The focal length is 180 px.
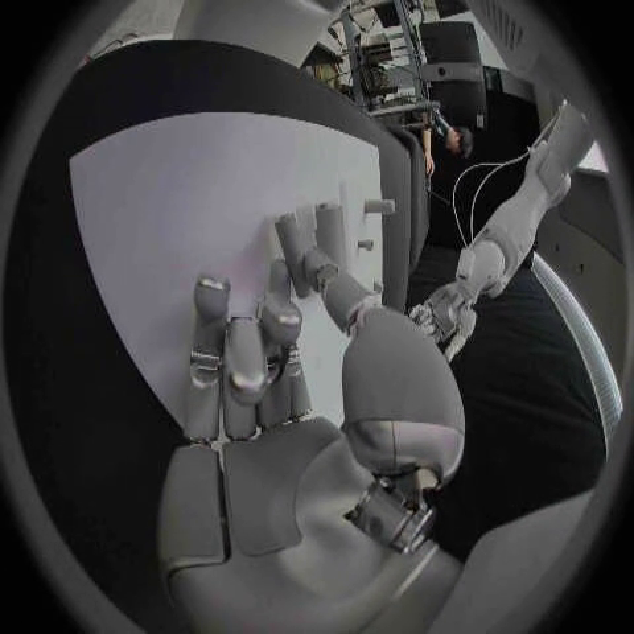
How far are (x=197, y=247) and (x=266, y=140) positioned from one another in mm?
90

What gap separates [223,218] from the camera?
0.107 meters

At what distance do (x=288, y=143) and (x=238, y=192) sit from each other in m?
0.067

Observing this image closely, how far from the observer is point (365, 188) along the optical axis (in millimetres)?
245

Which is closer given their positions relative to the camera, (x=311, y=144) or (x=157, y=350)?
(x=157, y=350)

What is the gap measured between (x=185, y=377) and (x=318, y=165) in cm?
20.1

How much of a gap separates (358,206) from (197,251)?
0.219 m

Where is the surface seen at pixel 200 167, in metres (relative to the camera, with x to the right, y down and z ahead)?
(-0.073, -0.077, 0.085)

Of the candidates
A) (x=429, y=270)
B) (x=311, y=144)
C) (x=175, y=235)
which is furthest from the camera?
(x=429, y=270)

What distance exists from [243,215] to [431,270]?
240.0cm

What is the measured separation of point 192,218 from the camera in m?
0.090

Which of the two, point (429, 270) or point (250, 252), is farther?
point (429, 270)

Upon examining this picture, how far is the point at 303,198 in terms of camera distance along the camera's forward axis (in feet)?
0.516

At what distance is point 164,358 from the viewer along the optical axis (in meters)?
0.090

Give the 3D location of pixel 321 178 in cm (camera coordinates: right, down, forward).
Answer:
(1.0, -11.9, 17.1)

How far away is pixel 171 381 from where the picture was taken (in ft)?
0.310

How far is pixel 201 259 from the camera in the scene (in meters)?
0.101

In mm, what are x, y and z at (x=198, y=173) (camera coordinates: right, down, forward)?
(-73, -74, 86)

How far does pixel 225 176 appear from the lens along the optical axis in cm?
10.0

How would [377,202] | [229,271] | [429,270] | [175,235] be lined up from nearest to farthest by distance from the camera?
[175,235] < [229,271] < [377,202] < [429,270]

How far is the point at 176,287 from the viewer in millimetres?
91

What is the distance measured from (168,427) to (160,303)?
72mm
